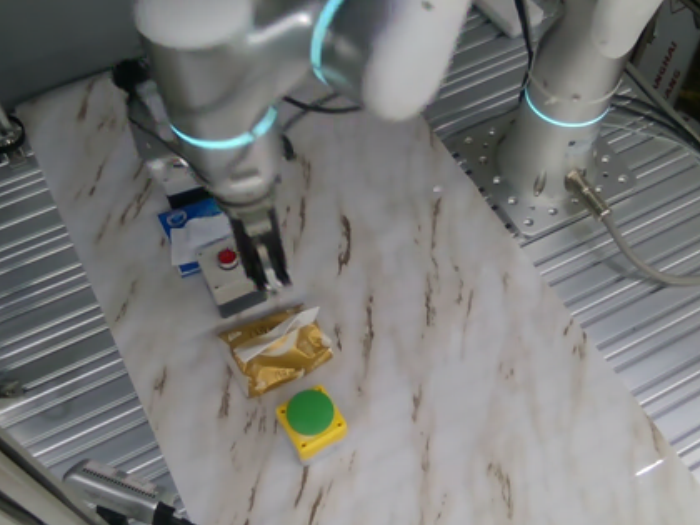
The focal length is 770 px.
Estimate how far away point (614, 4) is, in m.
0.889
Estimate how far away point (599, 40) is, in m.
0.951
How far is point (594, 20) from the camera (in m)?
0.921
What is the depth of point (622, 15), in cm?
91.1
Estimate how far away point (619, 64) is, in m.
1.011
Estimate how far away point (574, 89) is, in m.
1.032
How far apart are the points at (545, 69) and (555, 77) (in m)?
0.019
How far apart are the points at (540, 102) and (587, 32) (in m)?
0.147
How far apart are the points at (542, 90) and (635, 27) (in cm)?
15.2
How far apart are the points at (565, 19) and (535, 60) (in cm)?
9.5
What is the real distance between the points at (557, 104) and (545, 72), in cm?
4.9
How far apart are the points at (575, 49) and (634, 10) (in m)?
0.086
